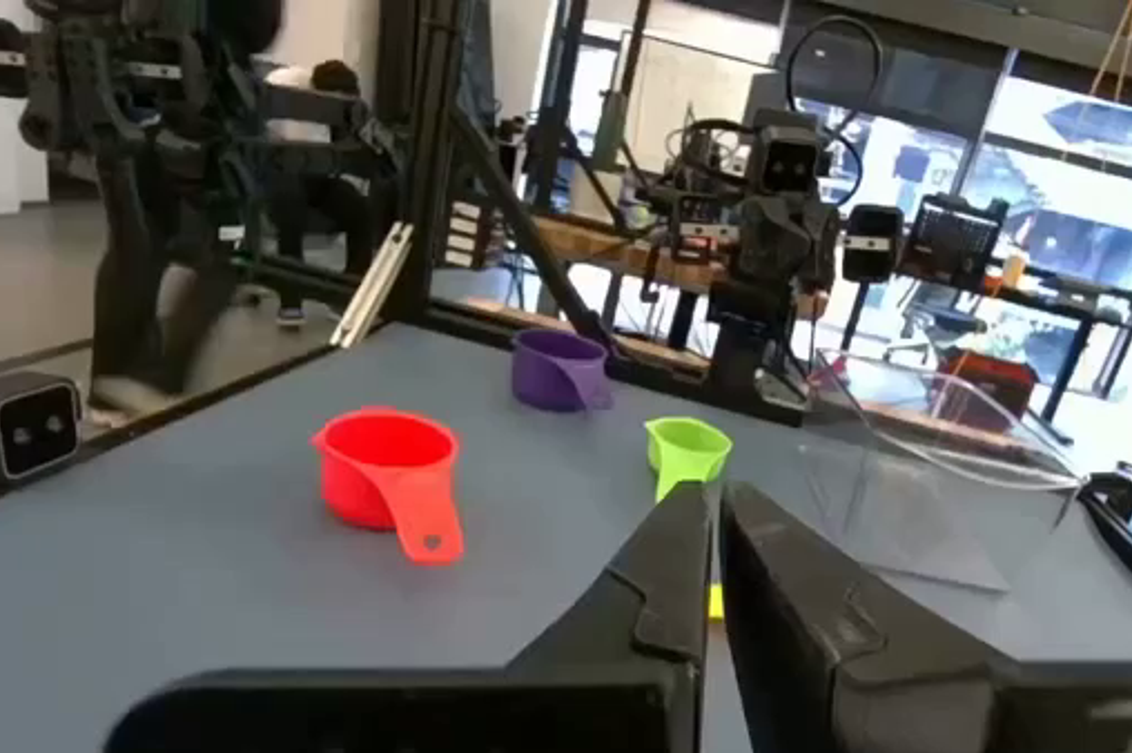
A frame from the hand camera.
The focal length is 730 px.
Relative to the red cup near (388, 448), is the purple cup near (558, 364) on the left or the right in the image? Right.
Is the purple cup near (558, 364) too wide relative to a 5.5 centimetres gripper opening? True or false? True.
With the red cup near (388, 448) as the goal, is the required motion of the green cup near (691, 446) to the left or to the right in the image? Left.
